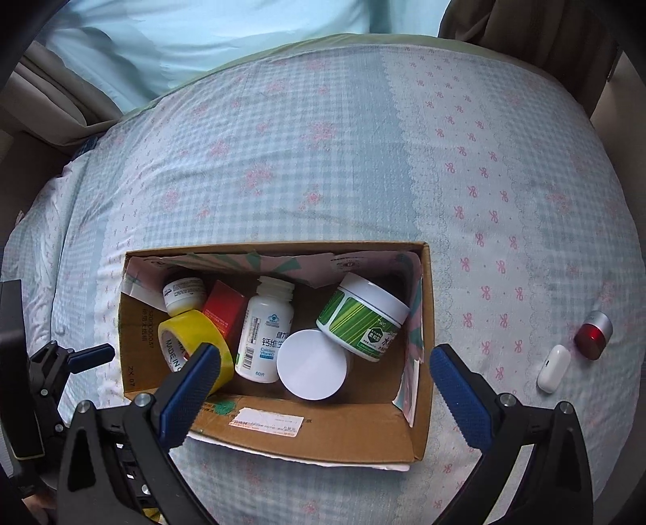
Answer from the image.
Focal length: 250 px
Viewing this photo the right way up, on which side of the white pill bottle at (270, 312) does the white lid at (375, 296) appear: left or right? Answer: Right.
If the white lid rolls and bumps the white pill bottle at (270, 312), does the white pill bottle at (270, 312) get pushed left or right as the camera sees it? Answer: Left.
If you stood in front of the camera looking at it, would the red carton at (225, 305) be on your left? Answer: No.
